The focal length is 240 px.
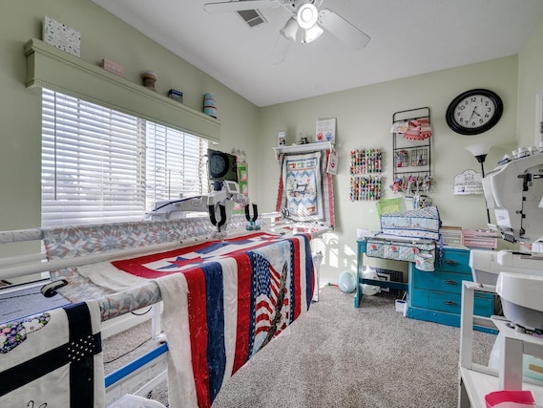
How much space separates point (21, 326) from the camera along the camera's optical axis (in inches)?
17.2

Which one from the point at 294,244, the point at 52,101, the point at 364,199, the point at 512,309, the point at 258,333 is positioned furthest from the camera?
the point at 364,199

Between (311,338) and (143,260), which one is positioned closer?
(143,260)

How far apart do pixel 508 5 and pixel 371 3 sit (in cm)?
100

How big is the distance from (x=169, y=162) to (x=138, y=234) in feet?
4.17

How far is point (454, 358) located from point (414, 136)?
2.08 metres

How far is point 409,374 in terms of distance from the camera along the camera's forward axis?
1580mm

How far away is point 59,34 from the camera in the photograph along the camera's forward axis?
1.57 metres

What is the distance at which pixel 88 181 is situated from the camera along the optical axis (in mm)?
1808

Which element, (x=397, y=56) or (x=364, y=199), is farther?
(x=364, y=199)

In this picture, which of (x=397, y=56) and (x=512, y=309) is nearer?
(x=512, y=309)

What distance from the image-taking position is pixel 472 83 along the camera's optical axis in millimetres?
2529

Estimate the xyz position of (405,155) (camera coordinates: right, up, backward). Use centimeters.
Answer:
(153, 56, -279)

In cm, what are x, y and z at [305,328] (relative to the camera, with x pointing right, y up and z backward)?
(30, -109, -215)

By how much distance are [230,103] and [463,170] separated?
278cm

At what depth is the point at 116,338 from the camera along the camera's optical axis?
1941mm

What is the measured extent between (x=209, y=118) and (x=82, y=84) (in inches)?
45.5

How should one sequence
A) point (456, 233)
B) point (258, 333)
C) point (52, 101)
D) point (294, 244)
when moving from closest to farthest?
1. point (258, 333)
2. point (294, 244)
3. point (52, 101)
4. point (456, 233)

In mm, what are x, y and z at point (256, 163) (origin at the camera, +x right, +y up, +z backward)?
(-231, 606, -3680)

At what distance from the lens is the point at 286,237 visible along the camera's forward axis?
1.42 m

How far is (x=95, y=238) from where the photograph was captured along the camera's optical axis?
1.13 metres

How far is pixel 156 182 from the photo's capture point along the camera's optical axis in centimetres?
228

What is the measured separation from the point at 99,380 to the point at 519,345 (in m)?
1.18
